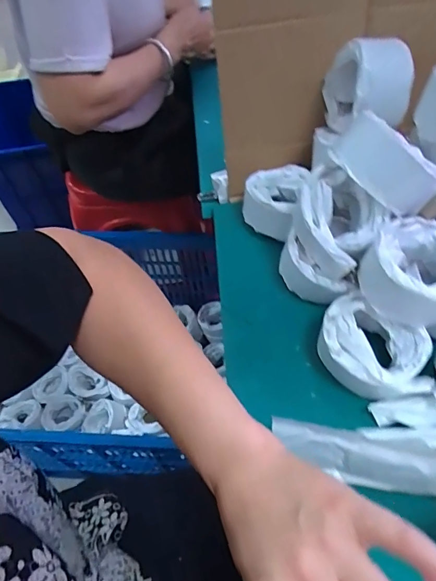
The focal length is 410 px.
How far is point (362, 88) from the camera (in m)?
0.406
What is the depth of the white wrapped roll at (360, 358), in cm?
39.0
